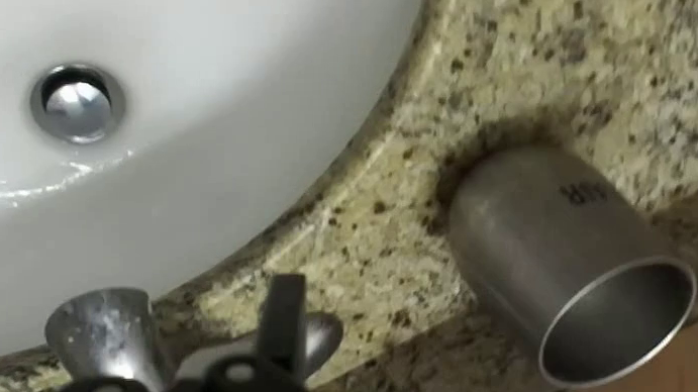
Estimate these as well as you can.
From the camera's view, would pushing the silver cup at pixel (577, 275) on its left side make it slide toward the round metal drain plug?
Answer: no
If you traced a finger across the picture starting from its right side, would it hit the silver cup after the round metal drain plug?
Answer: no
Suppose the photo is turned upside down. Does the silver cup end up nearer the top than the round metal drain plug?
Answer: yes
If a grayscale depth render shows close things white and distant things black, which would be whiter, the round metal drain plug or the silver cup?
Answer: the silver cup
If someone said the round metal drain plug is farther from the camera than the silver cup, would they be right or wrong?
Answer: right
